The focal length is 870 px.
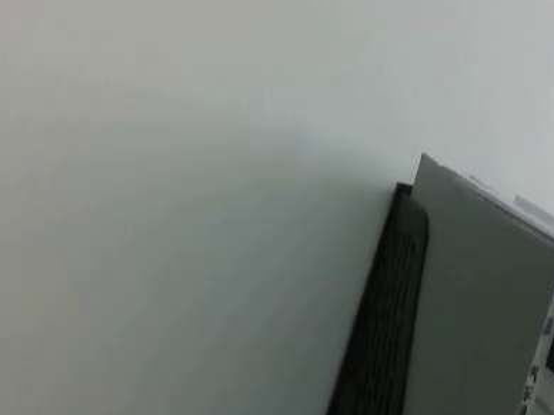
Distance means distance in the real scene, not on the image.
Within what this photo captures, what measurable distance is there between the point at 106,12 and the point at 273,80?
113 millimetres

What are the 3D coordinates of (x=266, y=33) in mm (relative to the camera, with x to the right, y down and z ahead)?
(-7, -114, 572)

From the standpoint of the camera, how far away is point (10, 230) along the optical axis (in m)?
0.590

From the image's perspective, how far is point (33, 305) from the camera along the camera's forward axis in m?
0.604

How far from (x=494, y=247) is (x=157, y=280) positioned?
0.270m

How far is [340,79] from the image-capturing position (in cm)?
58.3

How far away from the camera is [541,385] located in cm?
37.8

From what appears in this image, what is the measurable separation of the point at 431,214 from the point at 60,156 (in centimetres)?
24.5

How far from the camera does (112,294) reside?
0.607 metres

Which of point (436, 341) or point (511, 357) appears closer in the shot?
point (511, 357)

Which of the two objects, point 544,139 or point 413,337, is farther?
point 544,139

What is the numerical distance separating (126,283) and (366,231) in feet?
0.556

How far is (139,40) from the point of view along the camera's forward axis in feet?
1.860

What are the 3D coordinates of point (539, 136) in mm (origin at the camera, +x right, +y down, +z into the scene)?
(185, -51, 604)

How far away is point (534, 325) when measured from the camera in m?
0.369

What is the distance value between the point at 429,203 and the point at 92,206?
225mm

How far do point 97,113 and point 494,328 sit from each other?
30.3cm

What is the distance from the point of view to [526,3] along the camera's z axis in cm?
58.1

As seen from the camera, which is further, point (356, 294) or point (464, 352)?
point (356, 294)

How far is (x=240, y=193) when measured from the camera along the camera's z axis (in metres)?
0.597

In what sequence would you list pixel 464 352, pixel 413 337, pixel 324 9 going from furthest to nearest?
1. pixel 324 9
2. pixel 413 337
3. pixel 464 352

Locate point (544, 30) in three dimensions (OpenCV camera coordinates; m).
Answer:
(0.183, -0.122, 0.586)

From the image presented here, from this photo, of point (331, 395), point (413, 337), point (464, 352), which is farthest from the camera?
point (331, 395)
